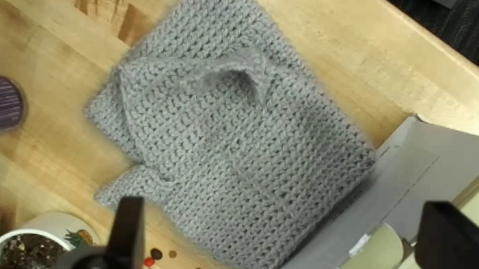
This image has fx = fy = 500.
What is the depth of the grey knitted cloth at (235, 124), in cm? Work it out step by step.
Real size: about 14.7 cm
Edges: (159, 204), (299, 59)
Size in the image = sqrt((299 - 159)^2 + (204 - 59)^2) = 202 px
Distance from the camera = focal length * real size / size in the image = 500 * 14.7 / 202 = 36.4 cm
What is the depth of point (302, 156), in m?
0.350
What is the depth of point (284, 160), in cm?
35.1
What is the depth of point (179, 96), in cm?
36.0
